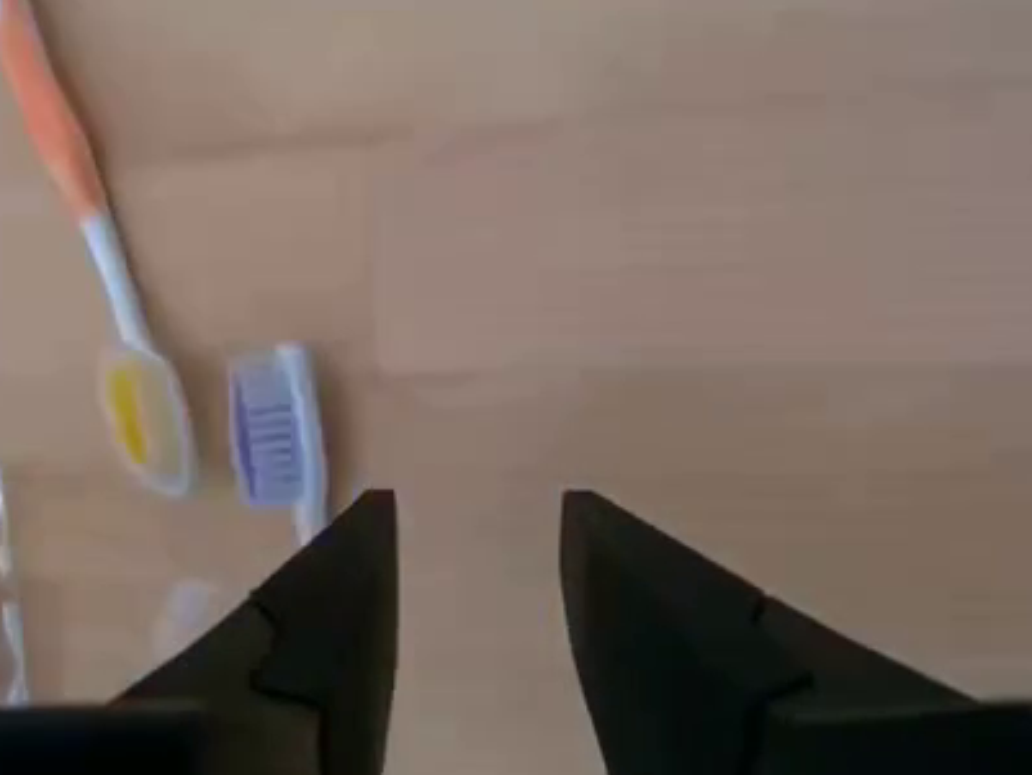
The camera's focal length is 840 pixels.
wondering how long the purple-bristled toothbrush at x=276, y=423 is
Roughly 3.3 centimeters.
